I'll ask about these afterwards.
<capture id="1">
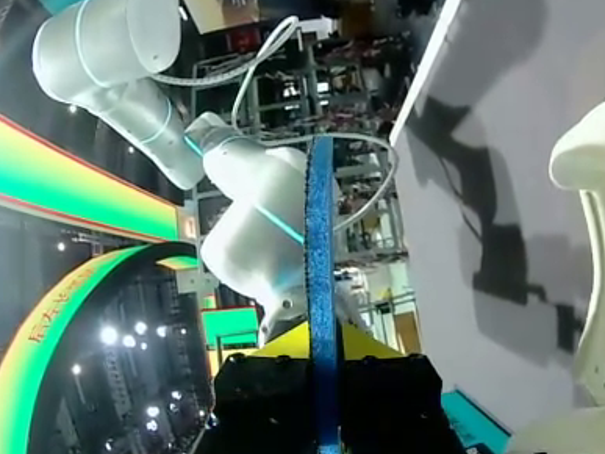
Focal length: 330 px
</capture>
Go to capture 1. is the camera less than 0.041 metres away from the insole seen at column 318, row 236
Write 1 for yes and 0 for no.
0
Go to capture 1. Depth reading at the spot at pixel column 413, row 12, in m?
1.92
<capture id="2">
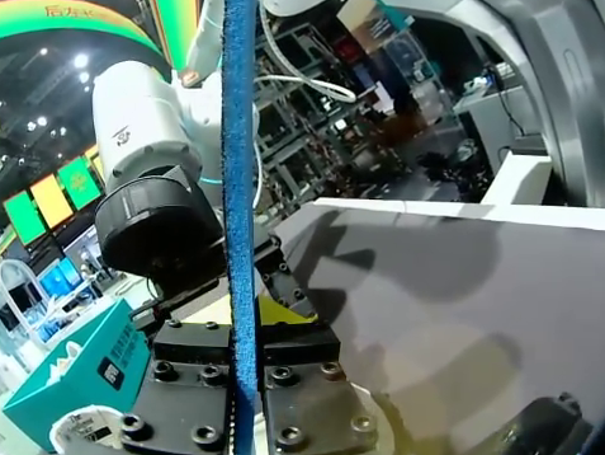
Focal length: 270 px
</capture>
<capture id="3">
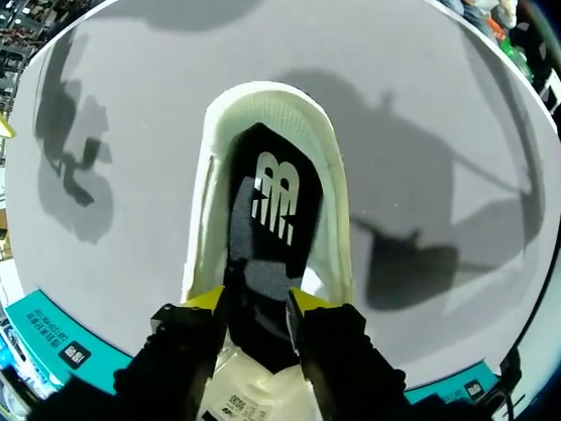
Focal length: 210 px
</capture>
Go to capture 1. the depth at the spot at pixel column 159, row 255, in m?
5.55
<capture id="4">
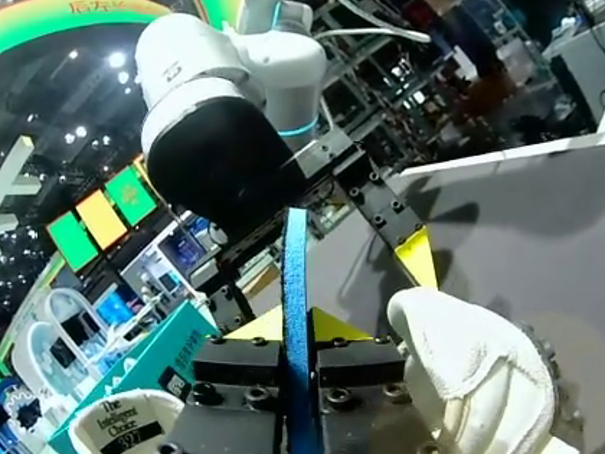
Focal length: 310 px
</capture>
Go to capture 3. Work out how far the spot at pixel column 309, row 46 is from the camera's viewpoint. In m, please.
0.16
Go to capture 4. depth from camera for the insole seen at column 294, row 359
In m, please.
0.09
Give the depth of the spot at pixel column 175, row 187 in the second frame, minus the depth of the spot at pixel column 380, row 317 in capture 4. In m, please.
-0.20
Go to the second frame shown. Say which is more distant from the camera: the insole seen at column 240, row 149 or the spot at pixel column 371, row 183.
spot at pixel column 371, row 183
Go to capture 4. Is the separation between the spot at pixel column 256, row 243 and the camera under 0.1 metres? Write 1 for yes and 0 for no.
0
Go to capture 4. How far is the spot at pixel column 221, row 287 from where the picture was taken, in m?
0.18
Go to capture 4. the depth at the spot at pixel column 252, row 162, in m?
0.16
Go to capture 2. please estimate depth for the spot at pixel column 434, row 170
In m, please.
2.14
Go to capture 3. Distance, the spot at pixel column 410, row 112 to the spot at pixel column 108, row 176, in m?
0.33
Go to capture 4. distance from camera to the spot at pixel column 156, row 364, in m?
0.40
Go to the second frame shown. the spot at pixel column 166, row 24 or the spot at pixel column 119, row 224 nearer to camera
spot at pixel column 119, row 224
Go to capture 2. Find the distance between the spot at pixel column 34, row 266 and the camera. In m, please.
3.73
